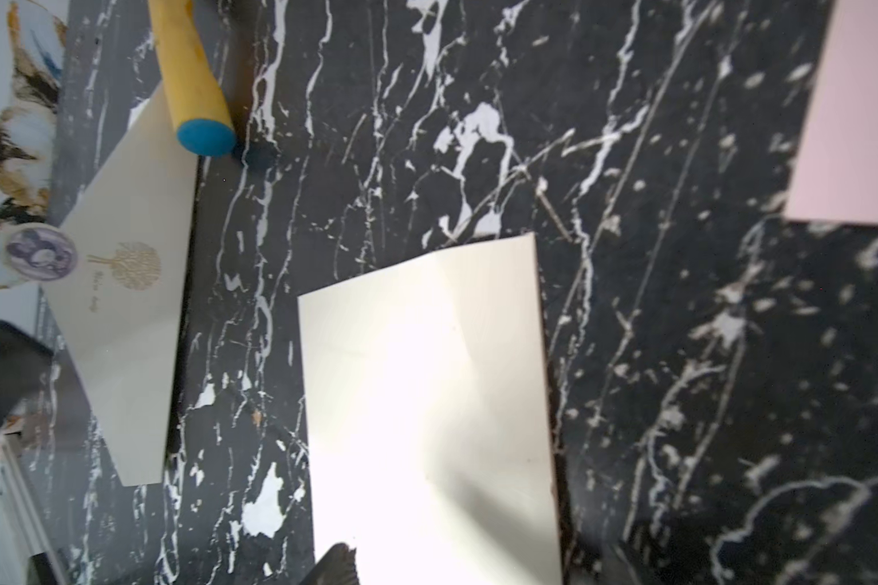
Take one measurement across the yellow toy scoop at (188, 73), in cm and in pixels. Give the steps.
Physical size ≈ 2.2 cm
Endpoints: (162, 82), (208, 67)
Apparent size = √((208 - 162)² + (82 - 67)²) = 48 px
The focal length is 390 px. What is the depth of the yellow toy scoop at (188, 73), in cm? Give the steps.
Distance from the camera = focal length · physical size / apparent size = 390 · 2.2 / 48 = 17.9 cm
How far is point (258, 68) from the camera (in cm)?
18.9
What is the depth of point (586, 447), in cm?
10.1
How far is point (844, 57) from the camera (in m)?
0.08
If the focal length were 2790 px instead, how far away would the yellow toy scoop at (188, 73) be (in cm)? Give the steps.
Distance from the camera = focal length · physical size / apparent size = 2790 · 2.2 / 48 = 127.9 cm
